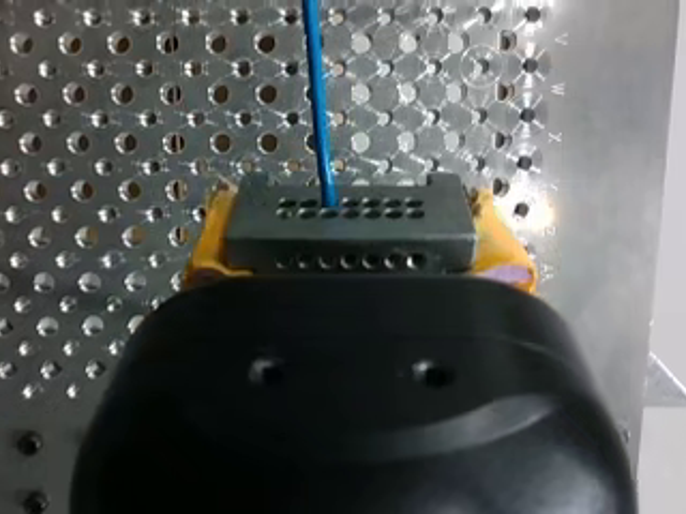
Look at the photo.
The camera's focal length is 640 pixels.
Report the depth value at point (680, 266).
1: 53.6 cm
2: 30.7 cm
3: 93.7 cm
2: 30.7 cm
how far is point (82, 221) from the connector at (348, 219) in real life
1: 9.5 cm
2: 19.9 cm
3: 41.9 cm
2: 19.9 cm
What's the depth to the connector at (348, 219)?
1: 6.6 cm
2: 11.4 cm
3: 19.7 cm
2: 11.4 cm
